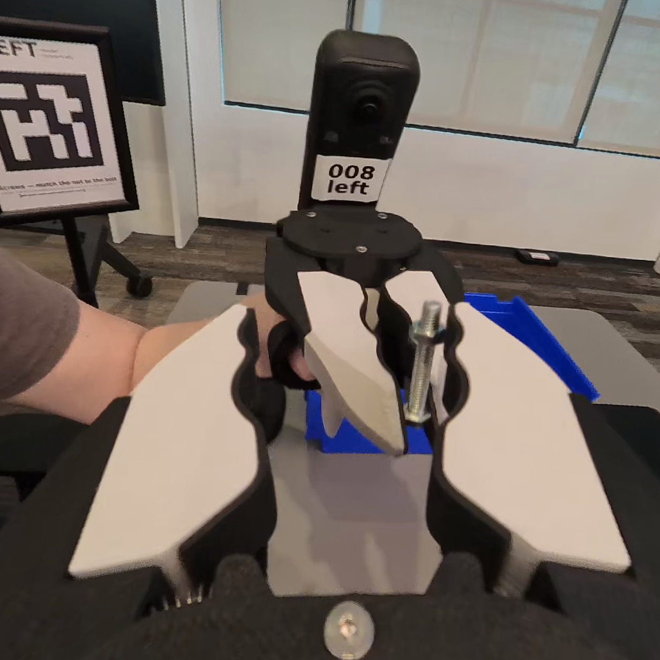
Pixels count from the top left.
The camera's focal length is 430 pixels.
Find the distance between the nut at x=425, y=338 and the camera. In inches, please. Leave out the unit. 5.1
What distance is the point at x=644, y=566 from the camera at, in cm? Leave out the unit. 5.8
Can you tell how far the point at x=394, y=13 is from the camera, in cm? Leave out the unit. 243.8
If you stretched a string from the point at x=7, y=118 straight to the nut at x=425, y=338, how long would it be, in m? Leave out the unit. 0.882
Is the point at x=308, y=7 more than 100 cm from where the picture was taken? yes
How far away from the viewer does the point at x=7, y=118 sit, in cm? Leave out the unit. 73.1
